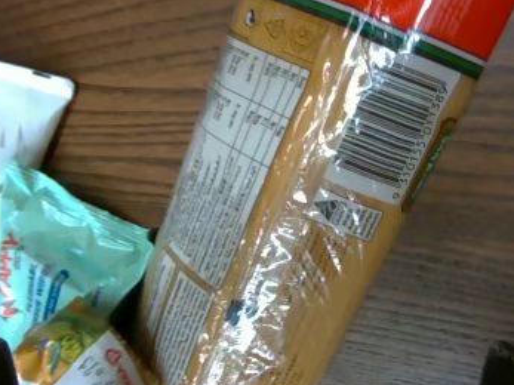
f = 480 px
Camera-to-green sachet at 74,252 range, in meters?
Roughly 0.212 m.
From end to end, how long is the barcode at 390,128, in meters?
Estimated 0.035 m.
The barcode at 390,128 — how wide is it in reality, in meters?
Just about 0.025 m.
